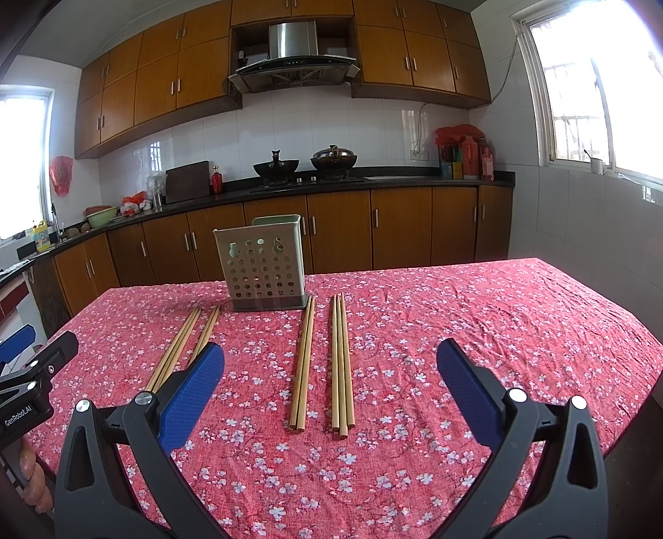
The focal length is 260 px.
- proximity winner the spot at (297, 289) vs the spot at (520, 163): the spot at (297, 289)
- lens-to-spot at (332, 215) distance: 1.52 metres
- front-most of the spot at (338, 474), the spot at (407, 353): the spot at (338, 474)
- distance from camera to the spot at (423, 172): 2.03 metres
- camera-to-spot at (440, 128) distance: 1.90 metres
